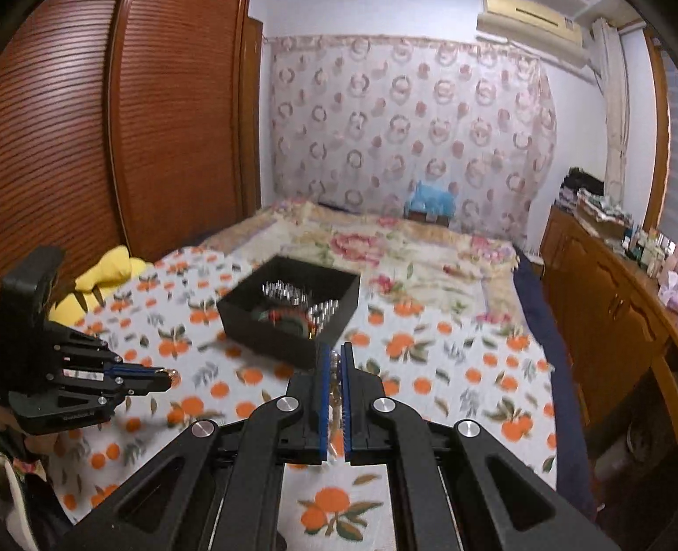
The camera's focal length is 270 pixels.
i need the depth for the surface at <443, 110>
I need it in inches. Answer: 63.2
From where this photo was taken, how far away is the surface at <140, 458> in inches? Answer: 6.2
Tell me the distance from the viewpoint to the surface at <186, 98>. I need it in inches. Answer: 32.5
